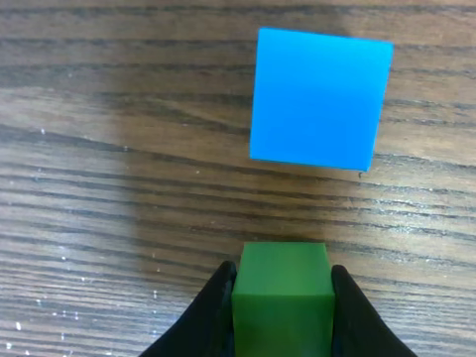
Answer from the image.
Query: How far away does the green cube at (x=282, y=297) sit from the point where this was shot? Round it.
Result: Roughly 8 centimetres
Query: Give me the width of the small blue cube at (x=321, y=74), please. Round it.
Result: Roughly 3 centimetres
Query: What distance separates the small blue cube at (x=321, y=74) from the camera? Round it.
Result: Roughly 7 centimetres
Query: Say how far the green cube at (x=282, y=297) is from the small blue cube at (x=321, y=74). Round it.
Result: Roughly 5 centimetres
